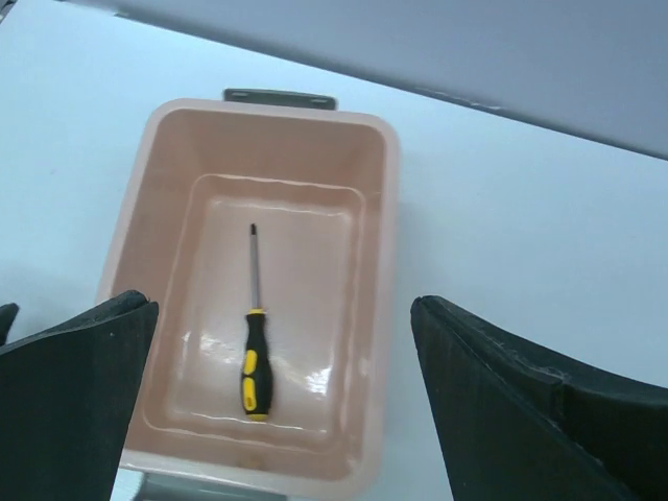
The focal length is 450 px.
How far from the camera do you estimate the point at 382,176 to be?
36.7 cm

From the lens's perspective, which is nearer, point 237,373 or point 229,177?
point 237,373

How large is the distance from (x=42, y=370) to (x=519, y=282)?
477mm

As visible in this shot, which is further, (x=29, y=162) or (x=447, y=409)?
(x=29, y=162)

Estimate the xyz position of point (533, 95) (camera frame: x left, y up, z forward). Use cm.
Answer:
(-21.9, 17.1, 51.8)

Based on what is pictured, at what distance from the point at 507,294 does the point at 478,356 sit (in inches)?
16.08

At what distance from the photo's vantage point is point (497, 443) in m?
0.094

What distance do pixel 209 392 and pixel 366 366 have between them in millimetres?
184

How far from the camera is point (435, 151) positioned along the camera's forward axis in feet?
1.765

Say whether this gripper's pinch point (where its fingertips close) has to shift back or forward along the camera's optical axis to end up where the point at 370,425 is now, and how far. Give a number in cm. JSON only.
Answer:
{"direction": "forward", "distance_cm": 15.2}

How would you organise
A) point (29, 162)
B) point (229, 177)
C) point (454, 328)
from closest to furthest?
point (454, 328), point (229, 177), point (29, 162)

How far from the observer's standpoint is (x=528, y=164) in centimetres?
53.8

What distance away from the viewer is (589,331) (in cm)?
47.4

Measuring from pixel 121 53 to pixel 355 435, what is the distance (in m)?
0.541

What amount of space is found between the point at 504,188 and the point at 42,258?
0.520m

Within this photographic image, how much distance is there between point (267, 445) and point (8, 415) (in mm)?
369

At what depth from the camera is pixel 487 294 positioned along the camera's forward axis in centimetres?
48.1

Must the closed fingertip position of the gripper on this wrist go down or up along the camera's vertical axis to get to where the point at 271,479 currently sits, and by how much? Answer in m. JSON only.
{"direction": "down", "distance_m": 0.130}

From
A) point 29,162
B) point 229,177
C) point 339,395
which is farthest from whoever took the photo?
point 29,162

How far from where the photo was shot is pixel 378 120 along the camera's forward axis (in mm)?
368

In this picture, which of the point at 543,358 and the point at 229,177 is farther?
the point at 229,177

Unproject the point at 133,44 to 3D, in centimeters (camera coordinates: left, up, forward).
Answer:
(26.4, 27.1, 56.3)

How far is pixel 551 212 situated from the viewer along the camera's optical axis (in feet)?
1.700

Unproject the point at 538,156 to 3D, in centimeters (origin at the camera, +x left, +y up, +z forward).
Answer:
(-23.4, 10.9, 54.3)

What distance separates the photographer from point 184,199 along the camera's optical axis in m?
0.435

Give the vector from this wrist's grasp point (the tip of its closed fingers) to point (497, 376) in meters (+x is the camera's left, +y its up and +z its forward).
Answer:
(-0.050, -0.008, -0.054)

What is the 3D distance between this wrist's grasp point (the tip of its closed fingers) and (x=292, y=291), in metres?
0.315
